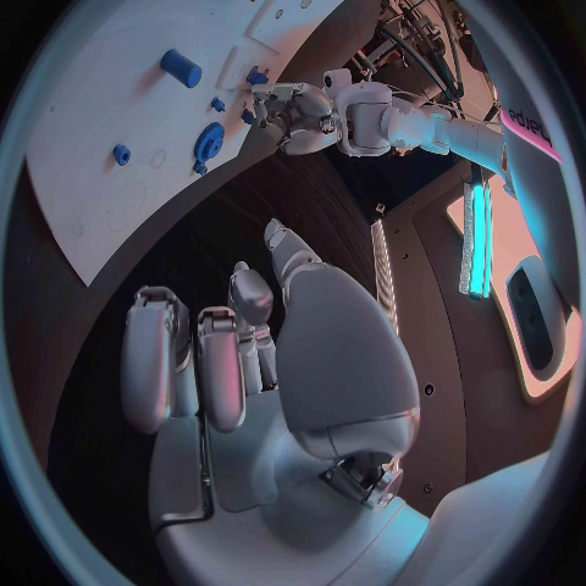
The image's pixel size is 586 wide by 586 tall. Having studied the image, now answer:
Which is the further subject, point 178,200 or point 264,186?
point 264,186

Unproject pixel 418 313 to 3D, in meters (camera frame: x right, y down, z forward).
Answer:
(1.285, 0.159, 1.342)

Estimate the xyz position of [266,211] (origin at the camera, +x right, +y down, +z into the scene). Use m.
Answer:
(-0.131, -0.382, 0.914)

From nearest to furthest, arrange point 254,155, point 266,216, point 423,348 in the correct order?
point 254,155 → point 266,216 → point 423,348

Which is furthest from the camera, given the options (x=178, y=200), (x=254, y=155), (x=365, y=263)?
(x=365, y=263)

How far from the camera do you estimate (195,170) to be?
234mm

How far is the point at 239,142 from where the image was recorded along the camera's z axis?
32.1 centimetres

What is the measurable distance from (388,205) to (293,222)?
8.092ft

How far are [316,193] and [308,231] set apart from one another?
56.6 centimetres

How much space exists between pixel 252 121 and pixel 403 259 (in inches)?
87.09

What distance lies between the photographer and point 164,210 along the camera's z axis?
0.782ft

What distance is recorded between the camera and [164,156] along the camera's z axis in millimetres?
150

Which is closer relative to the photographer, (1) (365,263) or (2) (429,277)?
(2) (429,277)

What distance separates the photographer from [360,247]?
6.420 feet

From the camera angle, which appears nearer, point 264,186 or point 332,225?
point 264,186

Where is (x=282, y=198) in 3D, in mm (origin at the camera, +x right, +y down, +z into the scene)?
(-45, -528, 1072)

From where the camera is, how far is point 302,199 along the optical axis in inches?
49.64

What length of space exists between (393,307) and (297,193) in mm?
1376

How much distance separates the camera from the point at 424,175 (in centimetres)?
206.4

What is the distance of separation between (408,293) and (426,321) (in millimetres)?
371

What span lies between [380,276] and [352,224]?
0.67 m

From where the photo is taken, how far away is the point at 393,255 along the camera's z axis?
1.98m

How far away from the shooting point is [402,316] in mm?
1460
